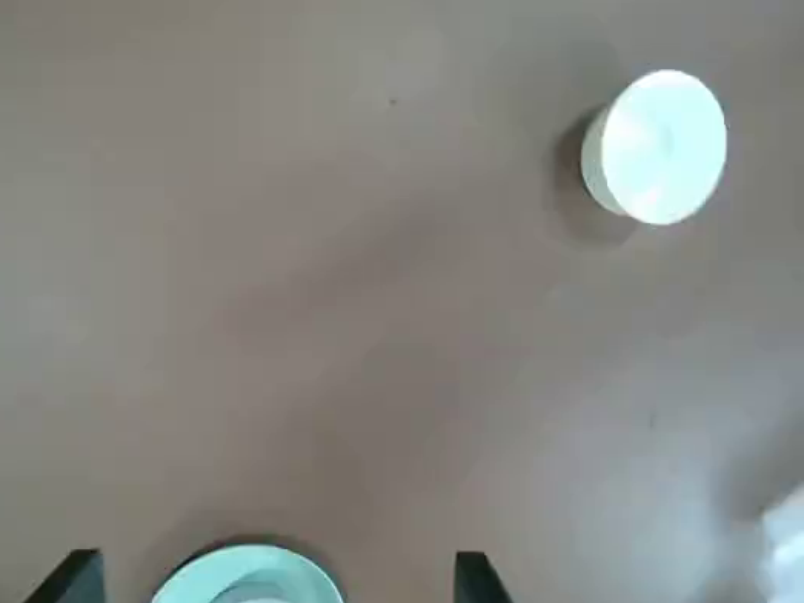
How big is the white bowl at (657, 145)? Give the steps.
Physical span ≈ 12.2 cm
Opposite edges: (631, 218), (680, 70)
Span in pixels = √((680 − 631)² + (218 − 70)²) = 156 px
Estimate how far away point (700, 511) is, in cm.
62.7
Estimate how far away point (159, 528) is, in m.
0.510
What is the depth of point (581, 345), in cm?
56.0
